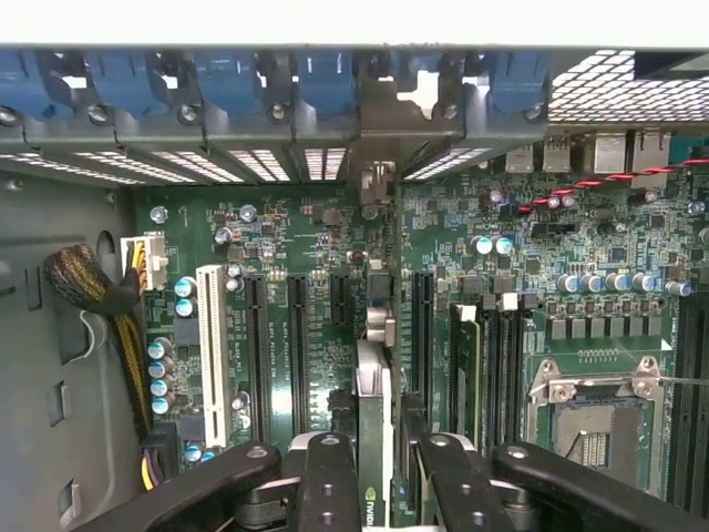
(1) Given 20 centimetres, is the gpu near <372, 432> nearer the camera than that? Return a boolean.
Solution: true
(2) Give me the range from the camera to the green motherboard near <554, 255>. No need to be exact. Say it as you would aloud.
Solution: twenty-two centimetres
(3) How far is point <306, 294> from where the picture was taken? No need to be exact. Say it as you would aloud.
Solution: twenty-one centimetres
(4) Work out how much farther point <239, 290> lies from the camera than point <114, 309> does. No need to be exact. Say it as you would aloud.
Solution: six centimetres
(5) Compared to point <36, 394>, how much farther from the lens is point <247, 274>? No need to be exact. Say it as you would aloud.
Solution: seven centimetres
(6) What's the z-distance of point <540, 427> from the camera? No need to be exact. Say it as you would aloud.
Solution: twenty-three centimetres
